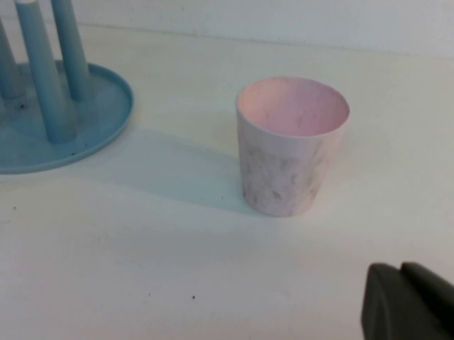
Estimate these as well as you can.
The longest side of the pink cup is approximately 10.7 centimetres.
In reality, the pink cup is 7.0 centimetres wide.
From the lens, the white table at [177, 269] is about 30.1 centimetres away.
